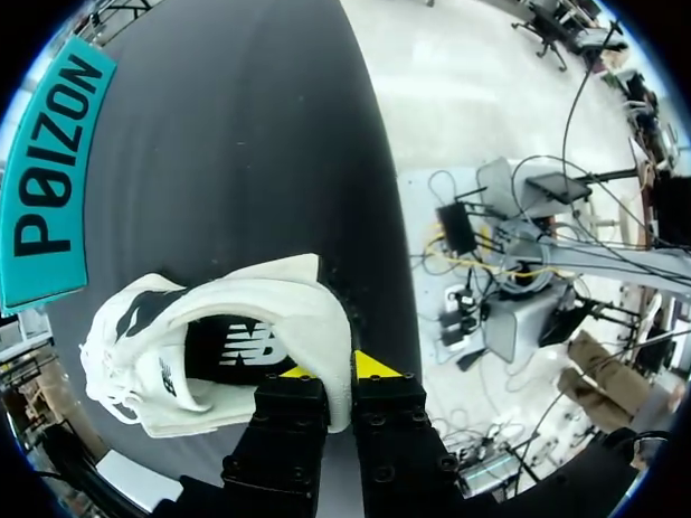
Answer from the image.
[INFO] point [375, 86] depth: 89.7 centimeters
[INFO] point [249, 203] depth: 17.5 centimeters
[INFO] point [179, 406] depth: 8.9 centimeters
